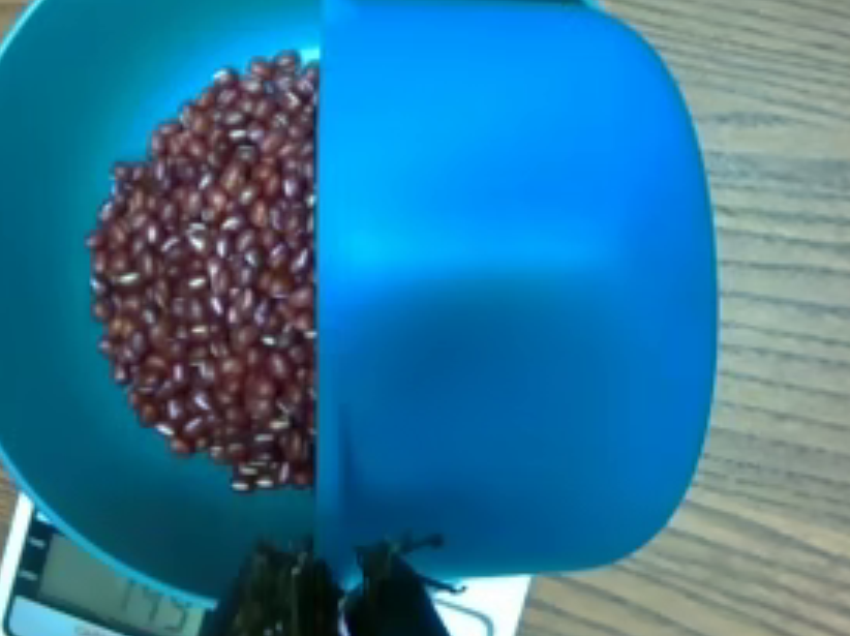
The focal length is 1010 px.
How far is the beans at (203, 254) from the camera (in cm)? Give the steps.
Real size: about 10.1 cm
Endpoints: (201, 451), (205, 88)
Size in the image = sqrt((205 - 201)^2 + (451 - 88)^2) = 363 px
Depth = focal length * real size / size in the image = 1010 * 10.1 / 363 = 28.1 cm
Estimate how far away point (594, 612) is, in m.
0.301
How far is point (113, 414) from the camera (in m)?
0.267
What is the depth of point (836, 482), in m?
0.297
